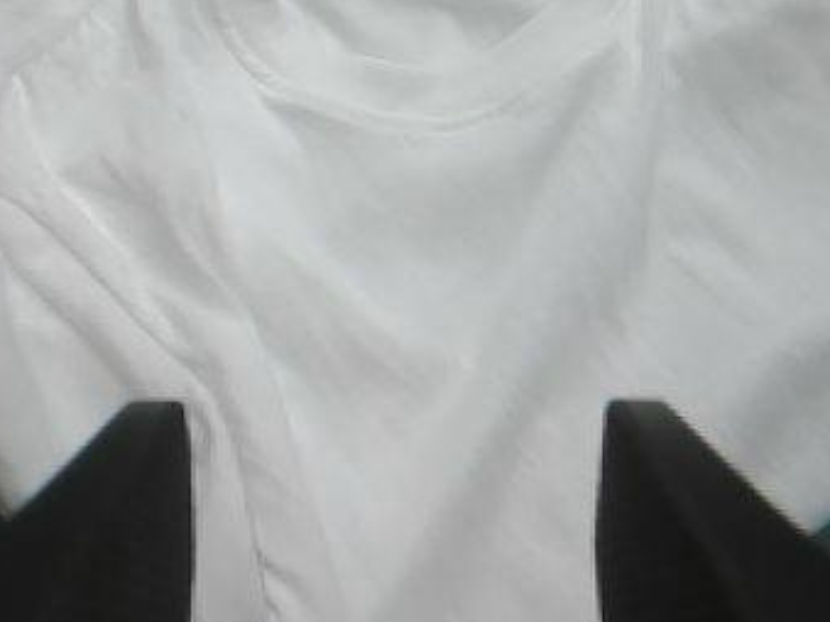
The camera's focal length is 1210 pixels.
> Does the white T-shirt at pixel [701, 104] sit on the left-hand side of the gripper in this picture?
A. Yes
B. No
B. No
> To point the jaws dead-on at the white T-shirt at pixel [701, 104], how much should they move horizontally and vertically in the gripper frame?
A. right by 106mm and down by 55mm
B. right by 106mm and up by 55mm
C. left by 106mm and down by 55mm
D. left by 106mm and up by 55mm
A. right by 106mm and down by 55mm
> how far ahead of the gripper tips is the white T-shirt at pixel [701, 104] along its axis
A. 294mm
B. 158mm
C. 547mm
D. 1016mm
A. 294mm
